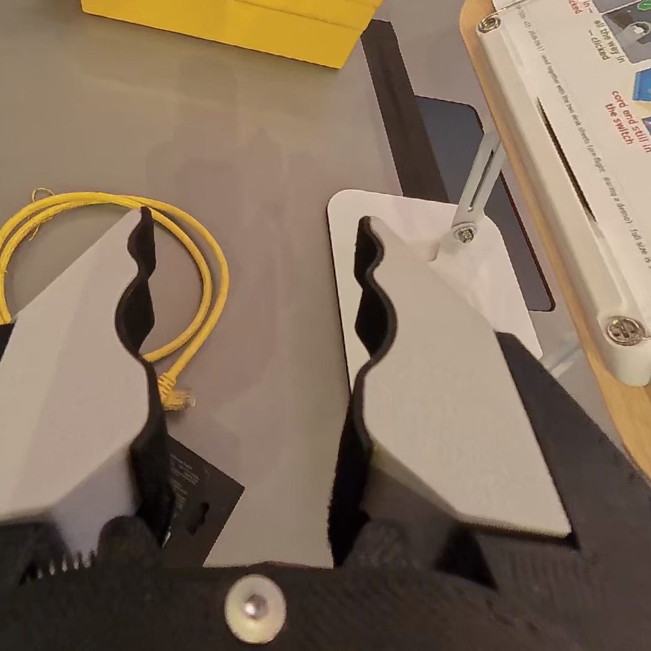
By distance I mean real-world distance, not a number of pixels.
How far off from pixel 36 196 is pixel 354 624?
368 mm

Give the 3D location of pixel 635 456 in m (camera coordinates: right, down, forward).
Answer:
(0.113, 0.045, 0.215)

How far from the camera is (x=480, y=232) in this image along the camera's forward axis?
1.531 ft

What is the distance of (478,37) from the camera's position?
28.2cm

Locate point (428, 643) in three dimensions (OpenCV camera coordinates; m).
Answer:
(0.009, 0.029, 0.054)

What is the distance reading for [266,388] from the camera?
33.6cm

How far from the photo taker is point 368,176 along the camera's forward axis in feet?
1.498

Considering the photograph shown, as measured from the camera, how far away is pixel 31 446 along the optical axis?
6.7 centimetres

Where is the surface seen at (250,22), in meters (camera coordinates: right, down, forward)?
(-0.072, -0.291, 0.437)

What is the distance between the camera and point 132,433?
0.232 ft

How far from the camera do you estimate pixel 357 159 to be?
46.2 centimetres

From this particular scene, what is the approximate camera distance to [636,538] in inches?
2.75

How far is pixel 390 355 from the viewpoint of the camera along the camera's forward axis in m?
0.089
